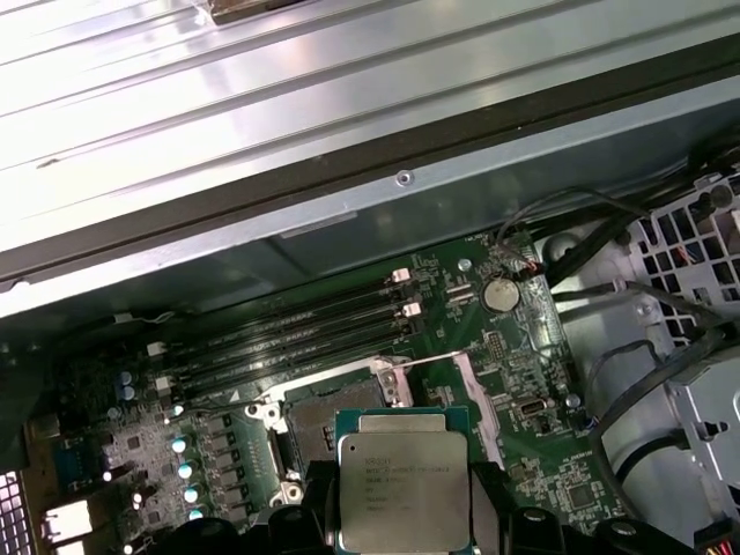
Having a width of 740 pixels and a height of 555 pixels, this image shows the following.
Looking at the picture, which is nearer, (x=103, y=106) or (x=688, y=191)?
(x=688, y=191)

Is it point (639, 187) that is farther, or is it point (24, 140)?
point (24, 140)

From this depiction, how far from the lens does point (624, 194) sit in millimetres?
272

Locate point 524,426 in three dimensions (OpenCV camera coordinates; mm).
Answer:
(91, 83, 266)

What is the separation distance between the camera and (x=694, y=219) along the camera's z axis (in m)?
0.23

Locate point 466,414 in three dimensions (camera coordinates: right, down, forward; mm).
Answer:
(33, 43, 153)

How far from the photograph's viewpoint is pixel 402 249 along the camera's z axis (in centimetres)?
26.9

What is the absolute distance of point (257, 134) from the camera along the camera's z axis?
31.4 cm

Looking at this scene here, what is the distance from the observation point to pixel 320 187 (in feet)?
0.43

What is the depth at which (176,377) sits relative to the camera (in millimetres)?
264

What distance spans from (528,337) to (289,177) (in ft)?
0.63

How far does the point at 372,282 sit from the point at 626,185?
0.530ft

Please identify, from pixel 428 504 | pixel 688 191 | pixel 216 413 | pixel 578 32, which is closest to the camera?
pixel 428 504

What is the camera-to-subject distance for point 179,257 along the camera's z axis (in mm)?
131

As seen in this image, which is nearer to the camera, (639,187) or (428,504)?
(428,504)

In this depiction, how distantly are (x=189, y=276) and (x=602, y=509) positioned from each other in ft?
0.84

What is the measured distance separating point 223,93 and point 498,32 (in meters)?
0.20

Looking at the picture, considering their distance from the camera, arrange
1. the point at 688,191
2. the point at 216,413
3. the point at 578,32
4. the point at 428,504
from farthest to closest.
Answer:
the point at 578,32 > the point at 216,413 > the point at 688,191 > the point at 428,504

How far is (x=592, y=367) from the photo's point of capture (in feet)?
0.92

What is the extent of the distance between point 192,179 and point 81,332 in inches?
5.13

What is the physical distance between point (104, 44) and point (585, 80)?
0.34 m

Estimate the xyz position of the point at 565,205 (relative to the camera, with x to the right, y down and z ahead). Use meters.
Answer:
(0.118, -0.047, 0.272)

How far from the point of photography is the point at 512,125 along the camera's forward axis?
131 millimetres
